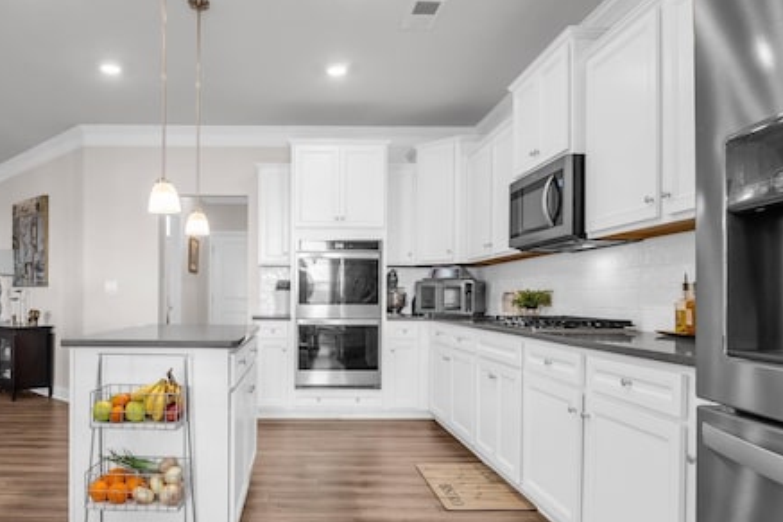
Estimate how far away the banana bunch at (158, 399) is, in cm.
209.2
